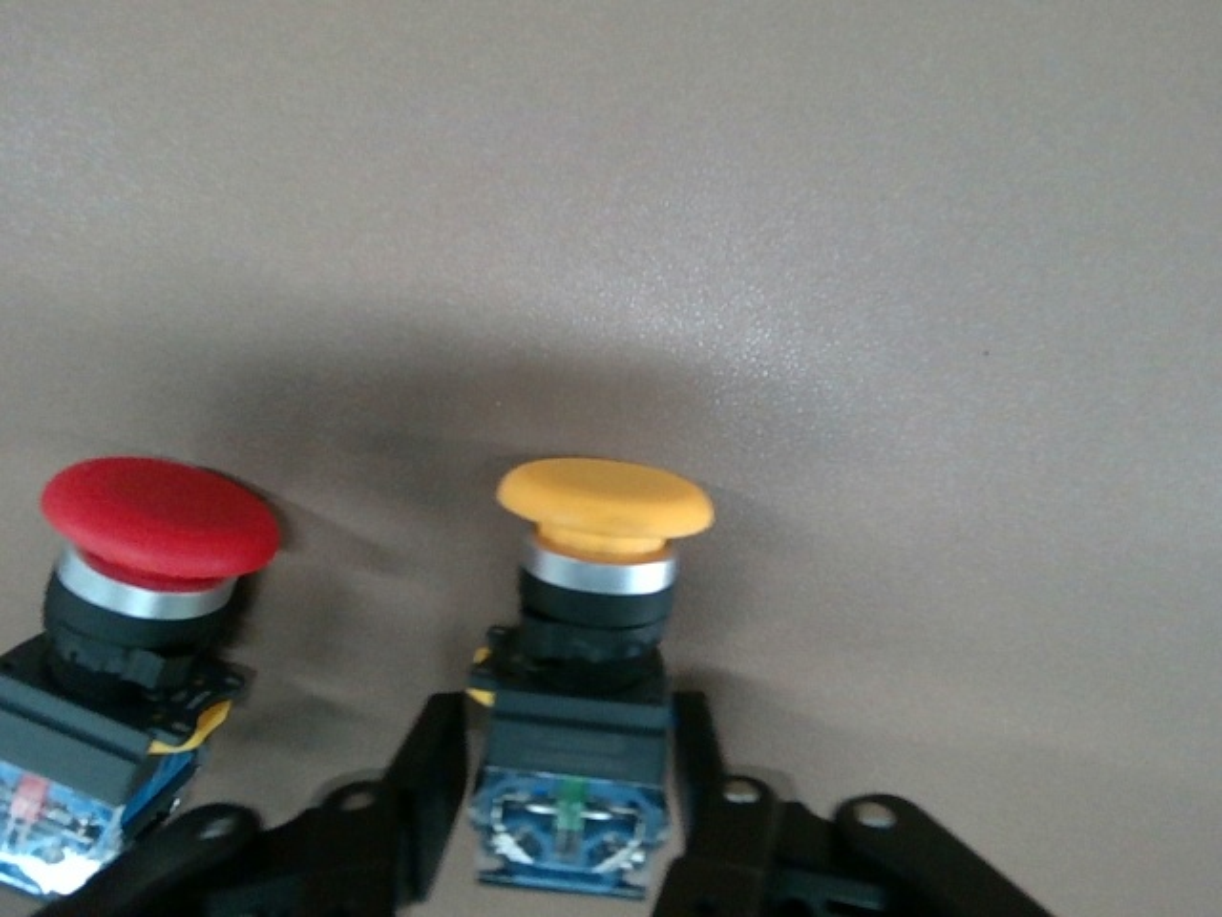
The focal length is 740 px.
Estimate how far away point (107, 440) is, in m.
0.153
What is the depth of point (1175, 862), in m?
0.169
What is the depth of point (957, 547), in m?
0.159
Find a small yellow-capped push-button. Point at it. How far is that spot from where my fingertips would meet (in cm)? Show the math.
Where the fingertips would meet: pixel (566, 730), depth ~ 16.4 cm
Small yellow-capped push-button: pixel (600, 511), depth ~ 13.1 cm
Forward = object depth - fingertip depth = 13.1 - 16.4 = -3.3 cm
Right of the fingertips ~ 0.8 cm
Down from the fingertips ~ -5.1 cm
Total distance = sqrt(forward**2 + right**2 + down**2) = sqrt((-3.3)**2 + 0.8**2 + (-5.1)**2) = 6.1 cm
